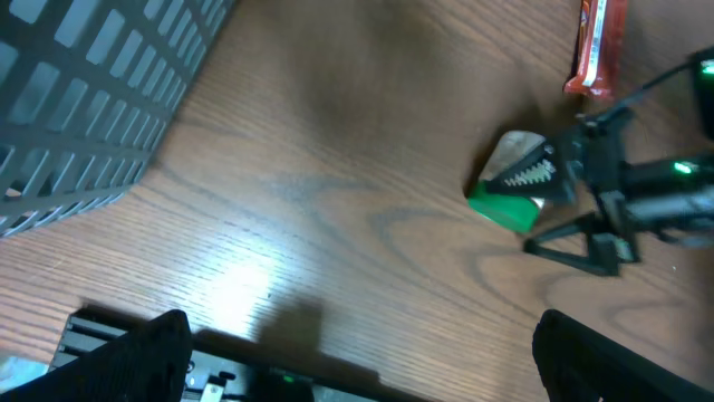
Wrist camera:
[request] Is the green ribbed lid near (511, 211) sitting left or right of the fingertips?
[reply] right
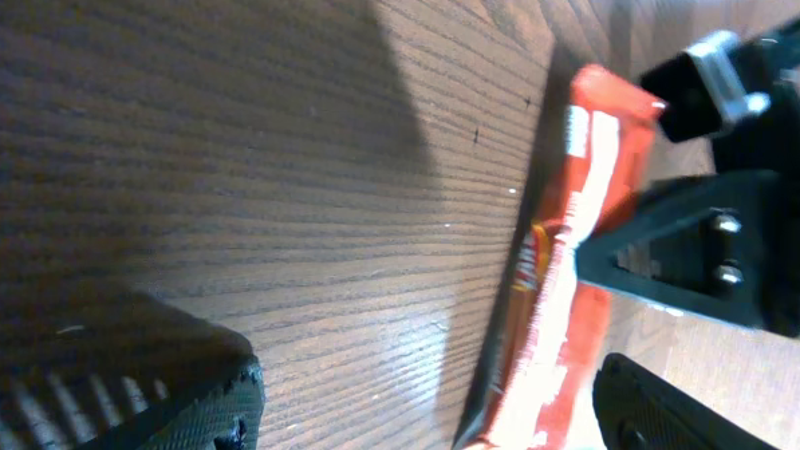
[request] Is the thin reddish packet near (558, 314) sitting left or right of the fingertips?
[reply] right
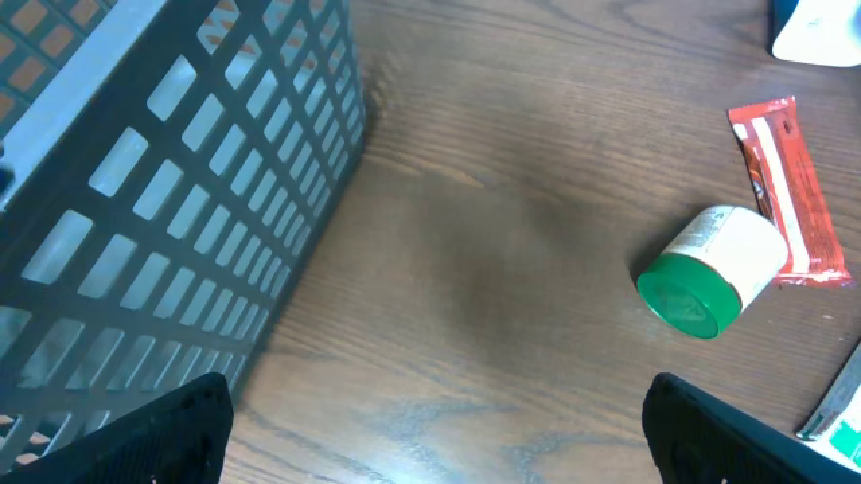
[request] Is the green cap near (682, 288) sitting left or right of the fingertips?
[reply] right
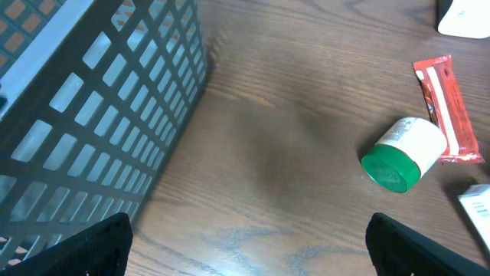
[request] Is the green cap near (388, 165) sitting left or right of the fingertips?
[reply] right
